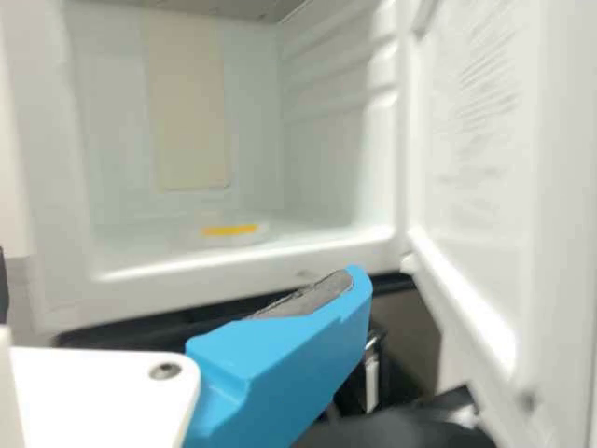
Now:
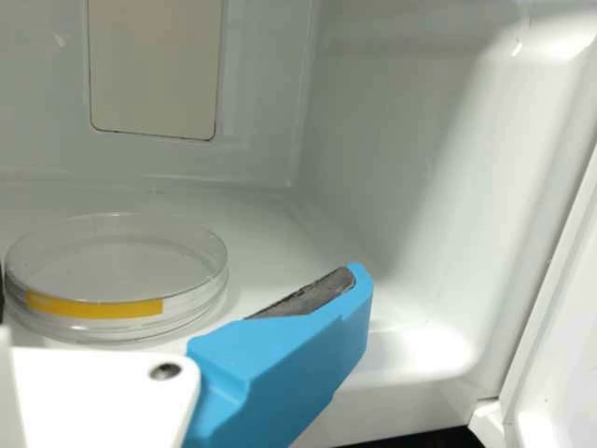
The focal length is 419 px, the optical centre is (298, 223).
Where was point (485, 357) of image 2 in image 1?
[396, 231]
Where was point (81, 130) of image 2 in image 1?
[150, 192]
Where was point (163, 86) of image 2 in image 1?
[196, 158]
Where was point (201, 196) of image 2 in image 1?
[230, 219]
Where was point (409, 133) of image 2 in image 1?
[344, 151]
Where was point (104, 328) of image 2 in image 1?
[234, 241]
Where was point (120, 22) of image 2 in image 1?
[169, 126]
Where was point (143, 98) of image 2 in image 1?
[185, 167]
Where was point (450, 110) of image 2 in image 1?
[358, 134]
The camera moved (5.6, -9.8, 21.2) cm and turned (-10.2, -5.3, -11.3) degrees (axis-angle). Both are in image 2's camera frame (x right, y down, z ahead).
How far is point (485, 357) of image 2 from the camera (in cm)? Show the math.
Same point in image 1: (396, 231)
Lens distortion: small
Without the rotation = (396, 231) rotated by (10.2, 5.3, 11.3) degrees = (443, 179)
Shift in y = 179 − 357 = -178 px
Pixels from centre = 179 − 223 = -44 px
Depth = (focal length × move down − pixels from centre × move ahead) / shift = (419 × (-9.8) − (-44) × 21.2) / (-178) = (-4106.2 − (-932.8)) / (-178) = -3173.4 / (-178) = 17.8 cm
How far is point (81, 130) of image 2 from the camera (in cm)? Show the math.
Same point in image 1: (150, 192)
Lens distortion: small
Without the rotation = (150, 192) rotated by (10.2, 5.3, 11.3) degrees = (204, 92)
Shift in x = 204 − 81 = 123 px
Pixels from centre = 204 − 298 = -94 px
Depth = (focal length × move right − pixels from centre × move ahead) / shift = (419 × 5.6 − (-94) × 21.2) / 123 = (2346.4 − (-1992.8)) / 123 = 4339.2 / 123 = 35.3 cm
